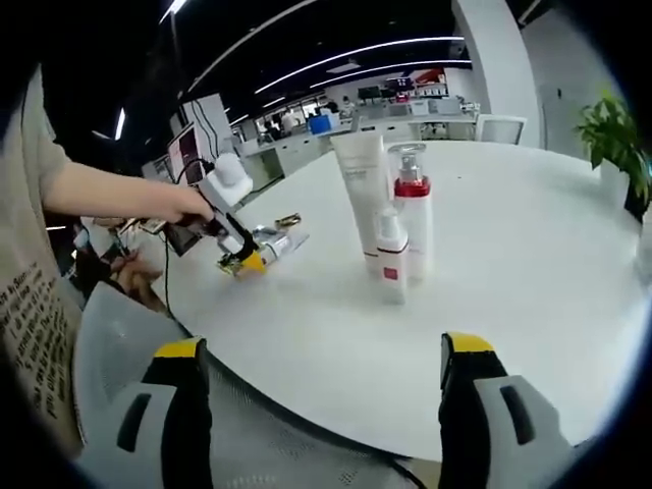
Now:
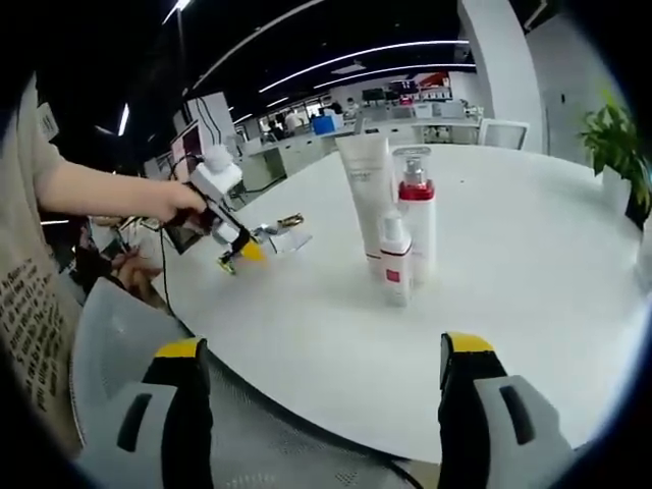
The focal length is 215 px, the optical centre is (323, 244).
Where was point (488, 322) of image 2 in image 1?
[487, 318]
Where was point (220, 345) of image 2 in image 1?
[220, 347]
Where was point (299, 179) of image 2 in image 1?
[296, 179]
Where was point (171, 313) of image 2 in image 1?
[171, 315]
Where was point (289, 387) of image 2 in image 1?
[289, 387]
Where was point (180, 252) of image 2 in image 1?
[180, 254]
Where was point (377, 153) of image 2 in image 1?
[372, 151]
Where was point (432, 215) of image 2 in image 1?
[428, 212]
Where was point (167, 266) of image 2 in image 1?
[168, 269]
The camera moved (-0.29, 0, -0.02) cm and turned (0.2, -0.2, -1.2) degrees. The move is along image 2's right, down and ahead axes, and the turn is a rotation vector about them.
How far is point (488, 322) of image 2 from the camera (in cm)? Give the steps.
Same point in image 1: (487, 318)
Lens distortion: too large to triangulate
Depth by eye ~ 17.8 cm
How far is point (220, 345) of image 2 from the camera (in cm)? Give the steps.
Same point in image 1: (220, 347)
Lens distortion: too large to triangulate
Depth by eye ~ 25.5 cm
